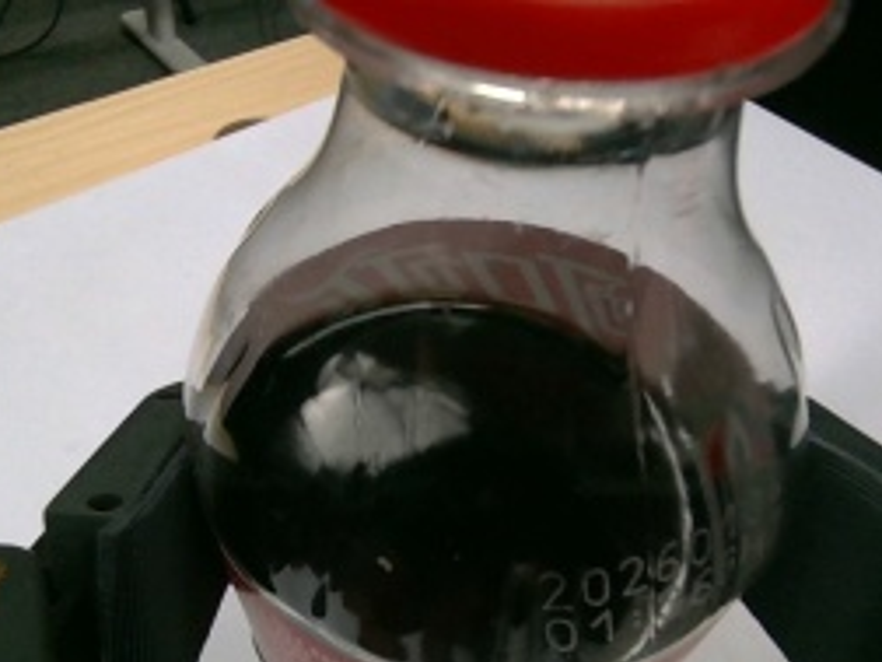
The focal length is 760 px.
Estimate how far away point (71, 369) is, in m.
0.275
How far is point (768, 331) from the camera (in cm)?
7.3
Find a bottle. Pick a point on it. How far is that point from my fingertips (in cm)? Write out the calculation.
Where the fingertips would meet: pixel (484, 434), depth ≈ 11.2 cm
Bottle: pixel (495, 380), depth ≈ 6.4 cm
Ahead = object depth - fingertip depth = 6.4 - 11.2 = -4.8 cm
Right of the fingertips ≈ -0.3 cm
Down from the fingertips ≈ -0.5 cm
Distance = √(ahead² + right² + down²) = √((-4.8)² + (-0.3)² + (-0.5)²) = 4.8 cm
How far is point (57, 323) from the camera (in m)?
0.288
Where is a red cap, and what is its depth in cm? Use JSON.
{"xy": [561, 40], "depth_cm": 4.7}
